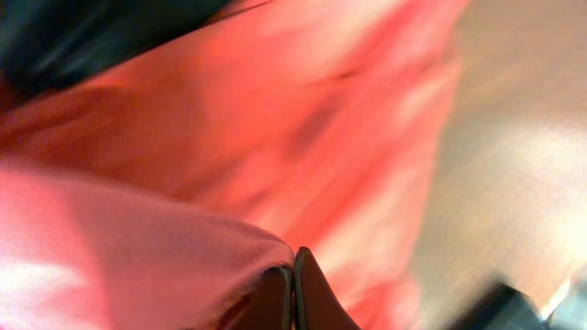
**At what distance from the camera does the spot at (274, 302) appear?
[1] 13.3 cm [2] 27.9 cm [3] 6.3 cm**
3

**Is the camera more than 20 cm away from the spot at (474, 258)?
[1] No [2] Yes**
2

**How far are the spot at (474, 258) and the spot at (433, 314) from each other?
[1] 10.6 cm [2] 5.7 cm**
2

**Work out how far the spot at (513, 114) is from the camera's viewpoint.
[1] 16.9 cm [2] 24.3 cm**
2

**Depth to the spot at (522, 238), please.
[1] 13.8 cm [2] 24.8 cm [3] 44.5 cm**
2

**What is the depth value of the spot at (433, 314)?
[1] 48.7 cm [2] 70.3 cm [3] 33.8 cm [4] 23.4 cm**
4

